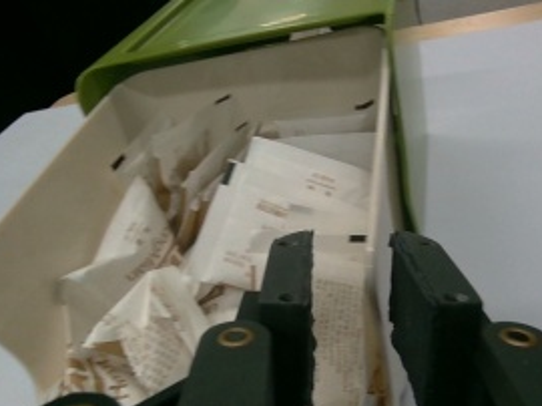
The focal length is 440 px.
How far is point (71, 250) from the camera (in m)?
0.177
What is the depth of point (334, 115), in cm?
20.8
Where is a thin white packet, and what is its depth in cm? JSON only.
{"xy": [135, 246], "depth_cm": 18.9}
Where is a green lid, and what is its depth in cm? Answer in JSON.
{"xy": [191, 25], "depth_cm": 21.7}
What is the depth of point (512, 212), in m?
0.246
